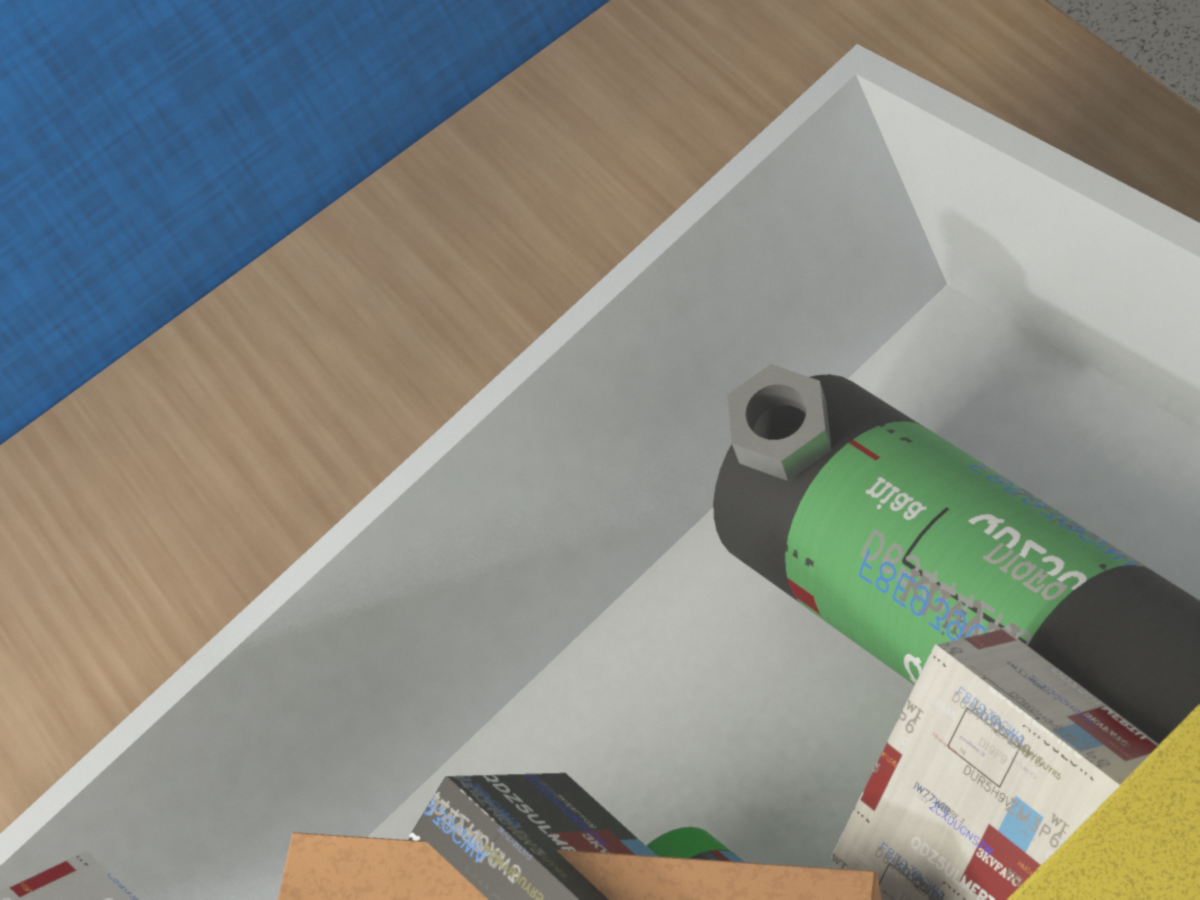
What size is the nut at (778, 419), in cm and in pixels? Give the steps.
Real size ≈ 4.0 cm
Edge pixels: (772, 364), (785, 479)
Size in the image = √((785 − 772)² + (479 − 364)²) = 116 px
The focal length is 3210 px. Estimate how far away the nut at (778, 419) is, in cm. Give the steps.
Depth = focal length × real size / size in the image = 3210 × 4.0 / 116 = 110.7 cm
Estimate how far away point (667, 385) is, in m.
1.165
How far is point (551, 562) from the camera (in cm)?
116.9
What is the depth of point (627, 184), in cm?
134.4
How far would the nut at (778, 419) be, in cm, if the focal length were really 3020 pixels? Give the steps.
Depth = focal length × real size / size in the image = 3020 × 4.0 / 116 = 104.1 cm
